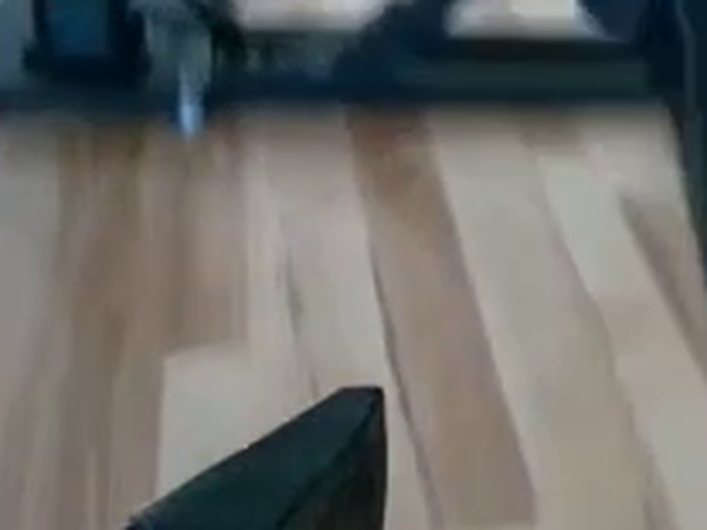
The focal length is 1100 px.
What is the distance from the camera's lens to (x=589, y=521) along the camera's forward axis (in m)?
0.385

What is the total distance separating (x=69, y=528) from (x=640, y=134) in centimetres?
38.2

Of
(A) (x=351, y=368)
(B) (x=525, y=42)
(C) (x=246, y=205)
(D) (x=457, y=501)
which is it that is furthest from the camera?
(B) (x=525, y=42)

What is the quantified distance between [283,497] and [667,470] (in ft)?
1.154

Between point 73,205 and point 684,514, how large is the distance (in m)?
0.310

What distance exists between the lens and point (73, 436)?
1.366 ft

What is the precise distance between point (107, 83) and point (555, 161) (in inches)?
9.25

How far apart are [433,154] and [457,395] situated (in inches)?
7.35

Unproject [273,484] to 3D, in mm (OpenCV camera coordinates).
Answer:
(-5, 16, 84)

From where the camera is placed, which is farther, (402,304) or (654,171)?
(654,171)

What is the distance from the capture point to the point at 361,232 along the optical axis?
526 millimetres

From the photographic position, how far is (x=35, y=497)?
1.289 feet

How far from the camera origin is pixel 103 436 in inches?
16.40

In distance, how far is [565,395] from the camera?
43.8cm

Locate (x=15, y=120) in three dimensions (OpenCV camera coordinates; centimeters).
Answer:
(-16.6, -7.3, 59.3)

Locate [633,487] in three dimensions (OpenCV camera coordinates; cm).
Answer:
(10.4, 8.2, 39.7)

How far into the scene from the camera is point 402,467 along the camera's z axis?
0.406 metres

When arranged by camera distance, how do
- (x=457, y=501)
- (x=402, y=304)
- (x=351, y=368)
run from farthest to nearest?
(x=402, y=304) → (x=351, y=368) → (x=457, y=501)

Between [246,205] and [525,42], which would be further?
[525,42]

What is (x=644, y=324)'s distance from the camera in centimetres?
47.6

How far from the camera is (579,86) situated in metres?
0.631

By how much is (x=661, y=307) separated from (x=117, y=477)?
24.0 centimetres
